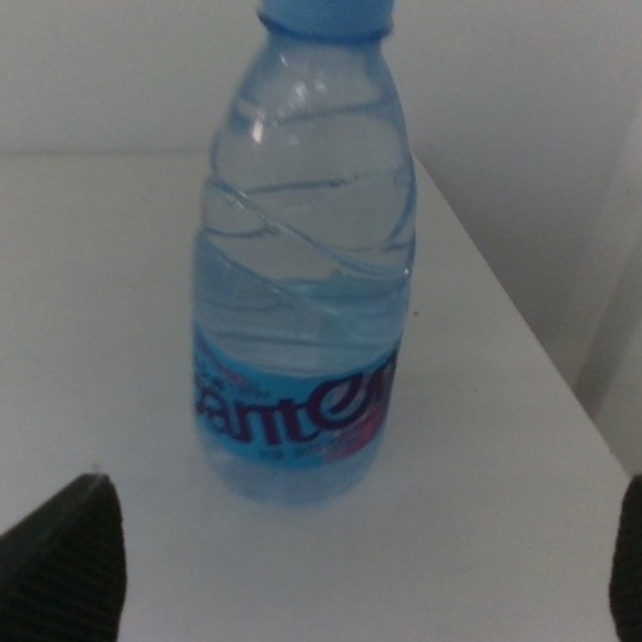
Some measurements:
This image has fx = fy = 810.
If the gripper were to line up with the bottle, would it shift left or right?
Left
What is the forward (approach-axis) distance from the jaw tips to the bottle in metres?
0.104 meters
